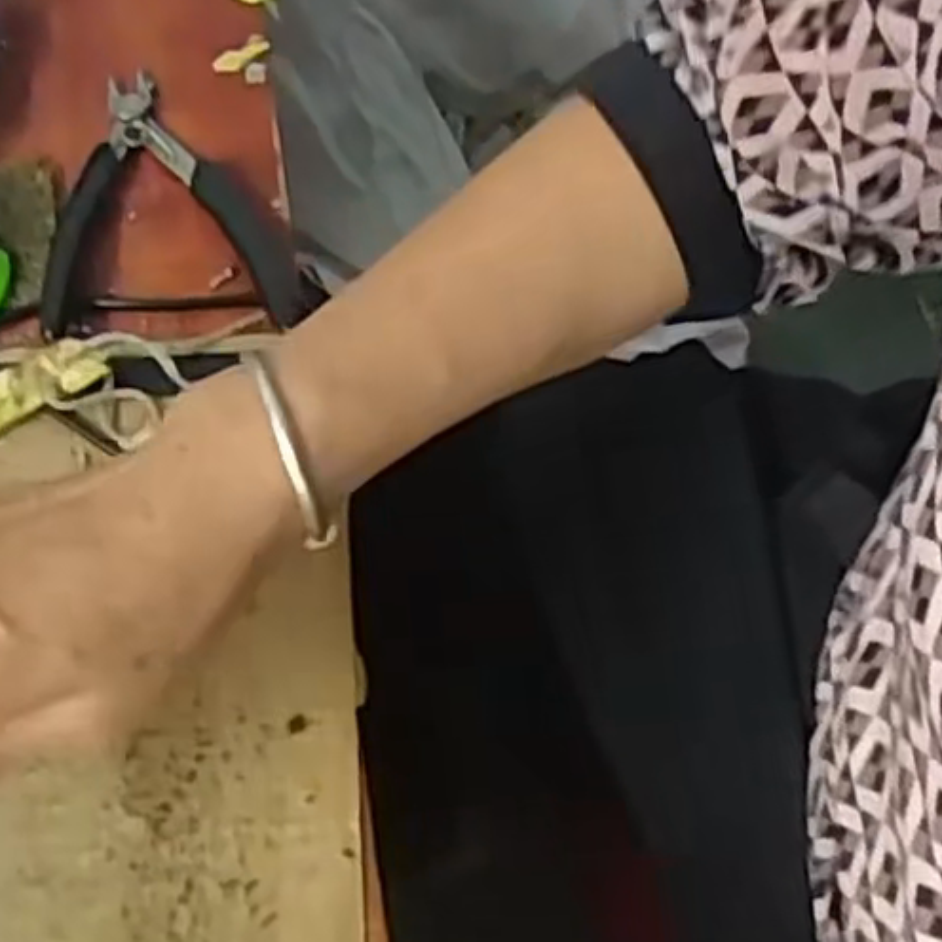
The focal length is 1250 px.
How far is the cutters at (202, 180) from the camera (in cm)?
45.0
